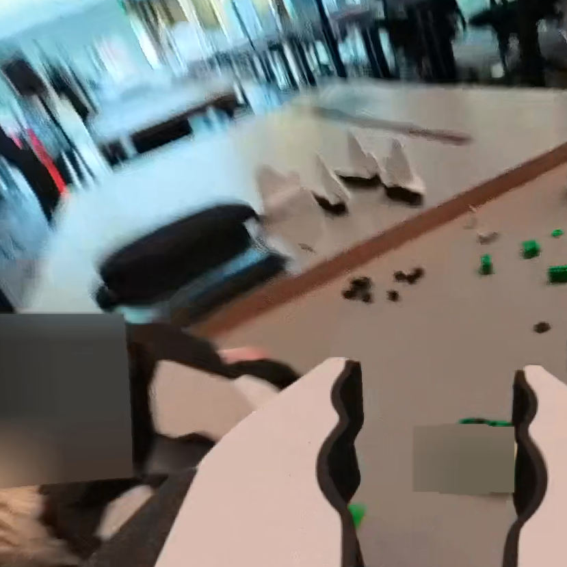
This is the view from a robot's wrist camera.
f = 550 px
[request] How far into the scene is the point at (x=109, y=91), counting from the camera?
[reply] 5.39 metres.
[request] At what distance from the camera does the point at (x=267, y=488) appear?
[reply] 0.09 metres.
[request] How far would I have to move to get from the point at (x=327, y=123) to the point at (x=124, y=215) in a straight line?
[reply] 0.42 metres.
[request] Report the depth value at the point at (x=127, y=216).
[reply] 1.12 metres.
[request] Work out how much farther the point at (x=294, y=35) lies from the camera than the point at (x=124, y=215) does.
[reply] 4.42 metres.
